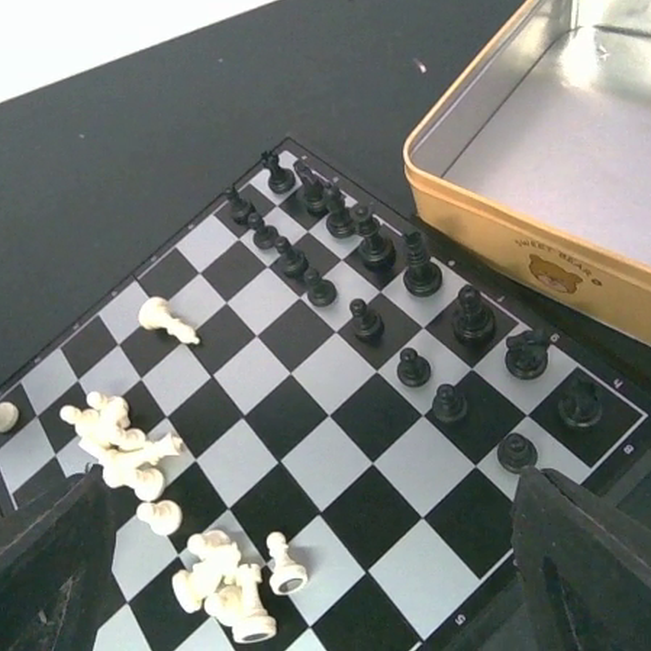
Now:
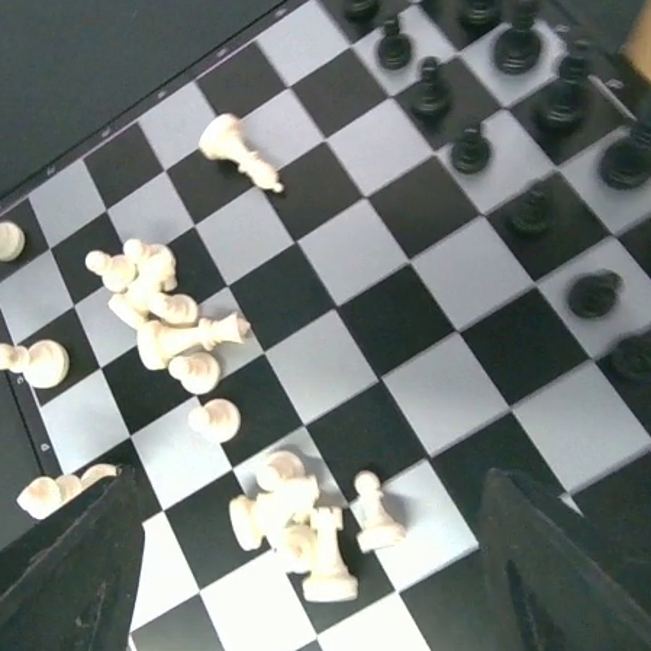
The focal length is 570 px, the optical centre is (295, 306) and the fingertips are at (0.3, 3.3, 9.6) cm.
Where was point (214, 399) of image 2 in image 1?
[161, 501]
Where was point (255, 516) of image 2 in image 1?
[193, 583]
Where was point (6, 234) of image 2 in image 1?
[4, 411]
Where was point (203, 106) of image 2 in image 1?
[143, 296]
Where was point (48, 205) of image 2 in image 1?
[35, 384]
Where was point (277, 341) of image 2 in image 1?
[204, 449]
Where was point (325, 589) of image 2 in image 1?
[248, 626]
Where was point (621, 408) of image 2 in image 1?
[448, 445]
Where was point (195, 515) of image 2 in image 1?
[152, 602]
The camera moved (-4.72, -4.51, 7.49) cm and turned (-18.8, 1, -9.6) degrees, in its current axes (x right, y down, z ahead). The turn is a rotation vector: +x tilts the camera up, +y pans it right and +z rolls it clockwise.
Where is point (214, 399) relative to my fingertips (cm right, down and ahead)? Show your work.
Same point in image 1: (161, 501)
Lens distortion: small
Without the rotation = (161, 501) rotated by (18.8, -1, 9.6) degrees = (143, 284)
Disparity in y = 284 - 399 = -115 px
Pixels from centre = 284 - 306 = -22 px
Depth = (focal length × move down - pixels from centre × move ahead) / disparity = (570 × (-4.51) - (-22) × 7.49) / (-115) = (-2570.7 - (-164.78)) / (-115) = -2405.92 / (-115) = 20.9 cm
Right of the camera = (x - centre x) × depth / focal length = (214 - 295) × 20.9 / 570 = -3.0 cm
Down from the camera = (y - centre y) × depth / focal length = (399 - 306) × 20.9 / 570 = 3.4 cm
Offset = (right, down, depth) - fingertips = (-3.0, 3.4, 20.9) - (0.3, 3.3, 9.6) = (-3.3, 0.1, 11.3) cm
Between the fingers? no
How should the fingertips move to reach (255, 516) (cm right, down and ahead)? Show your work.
Same point in image 1: (193, 583)
Lens distortion: small
Without the rotation = (193, 583) rotated by (18.8, -1, 9.6) degrees = (166, 359)
Disparity in y = 359 - 516 = -157 px
Pixels from centre = 359 - 306 = 53 px
Depth = (focal length × move down - pixels from centre × move ahead) / disparity = (570 × (-4.51) - 53 × 7.49) / (-157) = (-2570.7 - 396.97) / (-157) = -2967.67 / (-157) = 18.9 cm
Right of the camera = (x - centre x) × depth / focal length = (255 - 295) × 18.9 / 570 = -1.3 cm
Down from the camera = (y - centre y) × depth / focal length = (516 - 306) × 18.9 / 570 = 7.0 cm
Offset = (right, down, depth) - fingertips = (-1.3, 7.0, 18.9) - (0.3, 3.3, 9.6) = (-1.6, 3.7, 9.3) cm
Between the fingers? no
